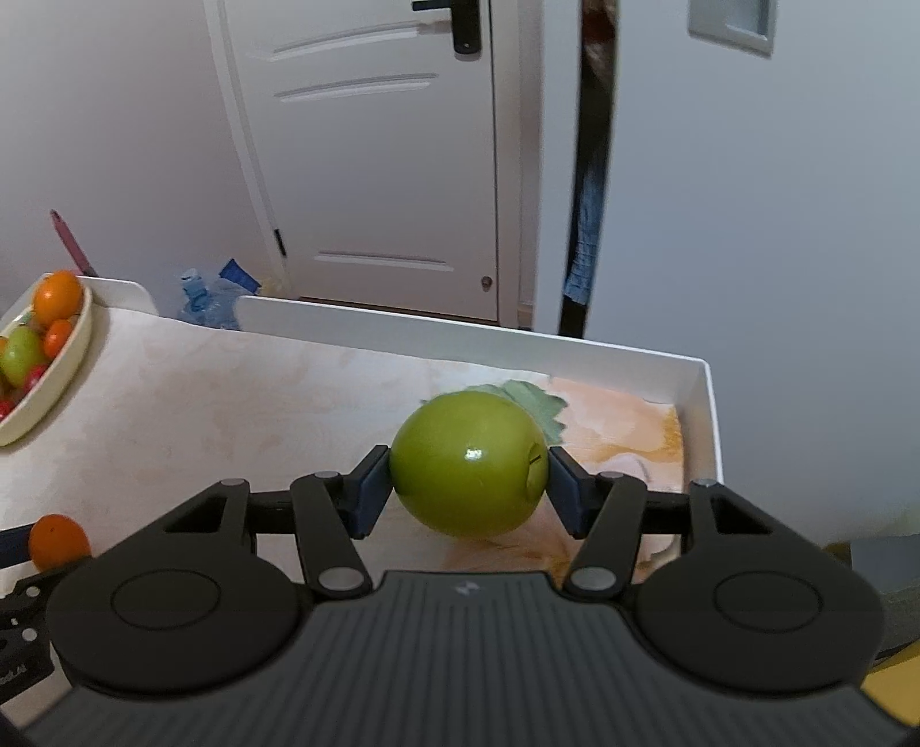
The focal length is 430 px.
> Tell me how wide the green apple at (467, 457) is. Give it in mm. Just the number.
46
